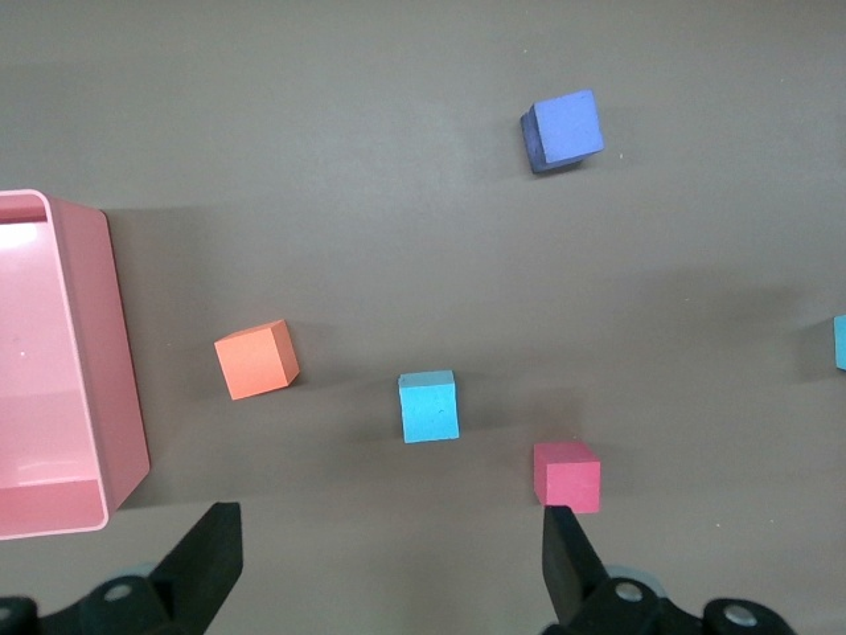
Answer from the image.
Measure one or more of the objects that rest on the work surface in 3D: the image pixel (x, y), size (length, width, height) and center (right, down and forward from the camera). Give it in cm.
1. light blue cube: [559, 131], [6.7, 6.3, 6.2], [13.7, -18.5, 52.2] cm
2. orange cube: [257, 360], [6.7, 6.5, 6.1], [-17.0, 4.0, 54.5] cm
3. light blue cube: [428, 405], [6.5, 5.7, 6.3], [0.6, 9.1, 55.7] cm

